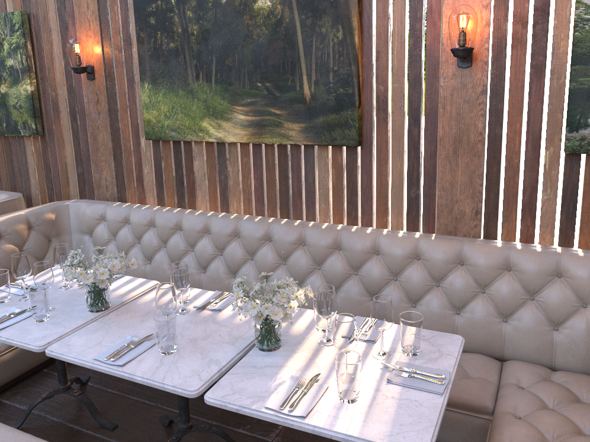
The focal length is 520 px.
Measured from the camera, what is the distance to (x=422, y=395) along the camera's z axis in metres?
1.86

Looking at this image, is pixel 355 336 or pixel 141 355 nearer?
pixel 355 336

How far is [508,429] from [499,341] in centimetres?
63

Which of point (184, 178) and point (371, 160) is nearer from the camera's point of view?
point (371, 160)

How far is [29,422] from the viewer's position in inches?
113

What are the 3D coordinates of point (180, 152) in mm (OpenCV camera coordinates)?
(-833, -496, 3790)

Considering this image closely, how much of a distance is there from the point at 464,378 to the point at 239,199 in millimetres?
1860

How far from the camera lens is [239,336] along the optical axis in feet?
7.58

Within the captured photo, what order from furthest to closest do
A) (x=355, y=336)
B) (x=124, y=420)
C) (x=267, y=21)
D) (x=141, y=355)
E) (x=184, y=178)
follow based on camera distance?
(x=184, y=178) → (x=267, y=21) → (x=124, y=420) → (x=141, y=355) → (x=355, y=336)

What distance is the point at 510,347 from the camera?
9.02 ft

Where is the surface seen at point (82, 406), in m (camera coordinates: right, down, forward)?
(-1.18, 1.03, 3.00)

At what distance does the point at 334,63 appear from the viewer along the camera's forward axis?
3034mm

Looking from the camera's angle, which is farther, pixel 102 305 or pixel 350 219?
pixel 350 219

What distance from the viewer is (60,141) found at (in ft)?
14.1

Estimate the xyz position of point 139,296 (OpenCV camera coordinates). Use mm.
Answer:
(-818, 394, 2795)

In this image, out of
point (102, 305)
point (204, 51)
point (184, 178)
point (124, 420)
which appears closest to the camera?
point (102, 305)

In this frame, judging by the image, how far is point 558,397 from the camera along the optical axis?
2426 millimetres

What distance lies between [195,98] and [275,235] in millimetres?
1089

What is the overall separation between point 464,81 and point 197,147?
1869mm

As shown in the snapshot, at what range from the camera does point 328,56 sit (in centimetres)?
304

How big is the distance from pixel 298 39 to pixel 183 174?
1351 mm

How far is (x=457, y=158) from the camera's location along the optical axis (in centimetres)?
293

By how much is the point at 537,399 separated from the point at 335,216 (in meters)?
1.51
